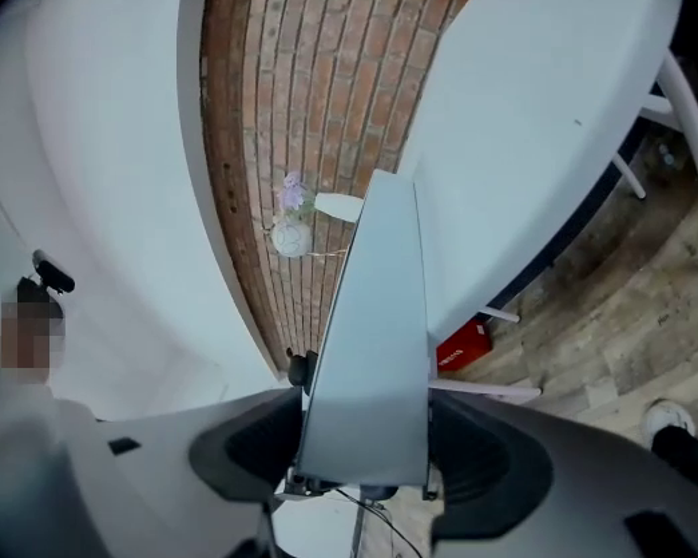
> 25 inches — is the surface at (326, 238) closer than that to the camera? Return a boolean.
false
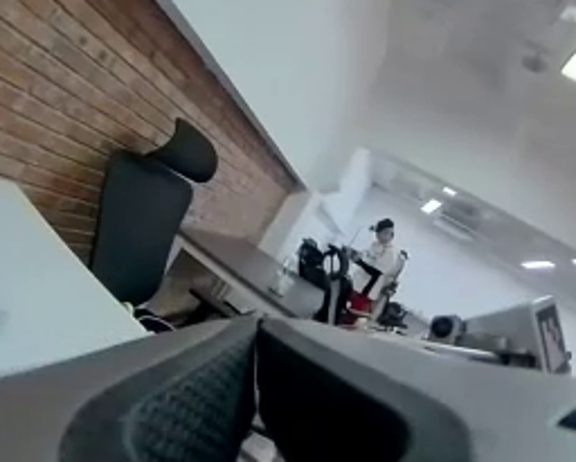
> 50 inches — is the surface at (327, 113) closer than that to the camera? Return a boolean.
false
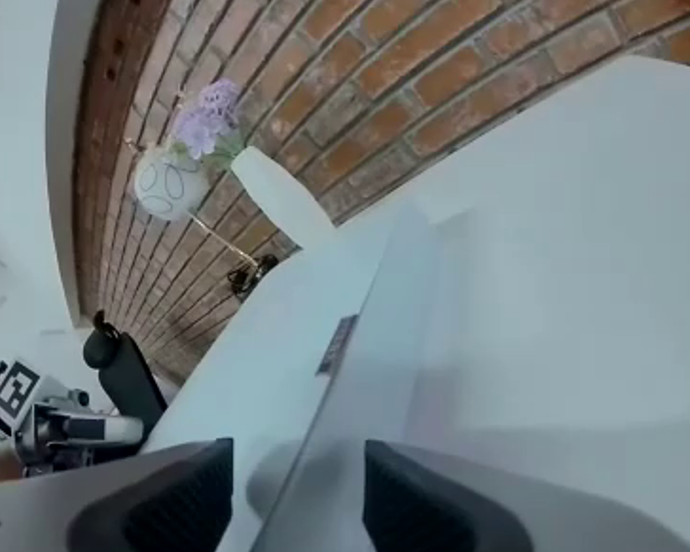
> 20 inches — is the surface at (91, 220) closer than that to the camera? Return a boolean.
false
